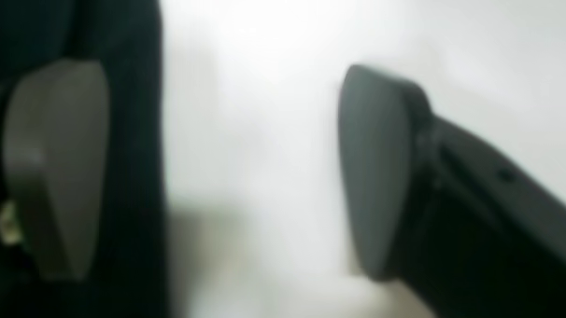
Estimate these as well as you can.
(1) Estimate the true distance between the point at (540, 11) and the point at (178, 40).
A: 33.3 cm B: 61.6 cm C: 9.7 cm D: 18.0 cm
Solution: C
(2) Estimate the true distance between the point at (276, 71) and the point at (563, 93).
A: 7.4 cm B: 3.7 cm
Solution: A
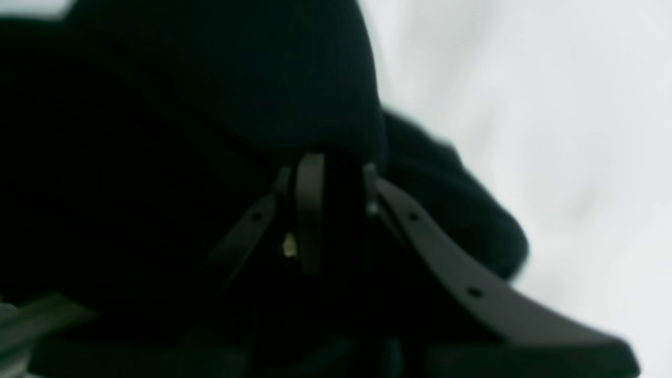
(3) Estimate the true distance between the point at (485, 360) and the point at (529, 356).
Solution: 0.6 cm
